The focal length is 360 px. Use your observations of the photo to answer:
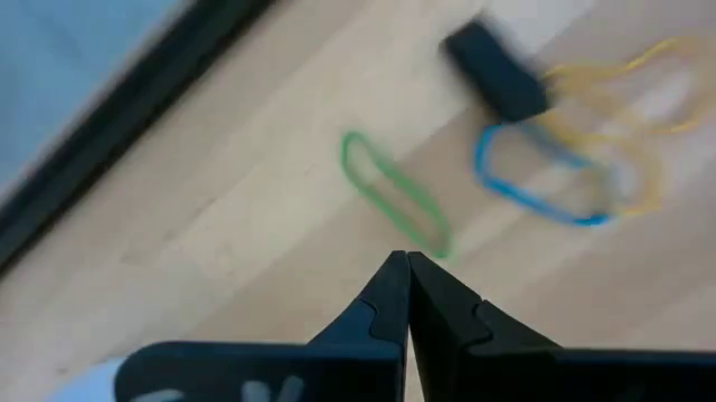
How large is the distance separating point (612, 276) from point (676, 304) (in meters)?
0.034

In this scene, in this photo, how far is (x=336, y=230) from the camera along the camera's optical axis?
193mm

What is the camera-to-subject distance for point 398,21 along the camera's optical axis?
17.2cm

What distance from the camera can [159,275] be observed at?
209 mm

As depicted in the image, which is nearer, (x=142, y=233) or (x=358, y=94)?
(x=358, y=94)

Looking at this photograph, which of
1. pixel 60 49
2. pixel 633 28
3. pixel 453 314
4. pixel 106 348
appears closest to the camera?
pixel 453 314

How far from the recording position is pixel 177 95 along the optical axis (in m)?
0.187

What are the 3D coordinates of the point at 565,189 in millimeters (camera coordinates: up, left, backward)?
(8, -100, -176)

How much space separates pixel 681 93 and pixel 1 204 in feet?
1.167

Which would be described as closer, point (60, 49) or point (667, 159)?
point (667, 159)

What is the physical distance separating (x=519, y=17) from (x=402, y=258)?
0.137 m

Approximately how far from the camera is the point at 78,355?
0.737 feet

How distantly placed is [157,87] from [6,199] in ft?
0.374

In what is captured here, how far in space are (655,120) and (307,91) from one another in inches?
6.52

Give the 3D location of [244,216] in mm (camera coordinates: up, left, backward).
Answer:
(-6, 64, -197)

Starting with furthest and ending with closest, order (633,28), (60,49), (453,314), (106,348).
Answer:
(106,348) > (60,49) > (633,28) > (453,314)

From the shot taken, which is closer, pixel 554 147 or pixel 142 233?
pixel 554 147

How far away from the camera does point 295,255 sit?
19.8 cm

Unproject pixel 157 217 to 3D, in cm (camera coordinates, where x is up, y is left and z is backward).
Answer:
(-0.7, 11.5, -20.3)

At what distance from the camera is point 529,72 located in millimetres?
151

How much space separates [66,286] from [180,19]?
17.2 centimetres

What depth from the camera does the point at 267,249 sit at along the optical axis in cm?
19.9

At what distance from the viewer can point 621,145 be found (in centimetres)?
17.0
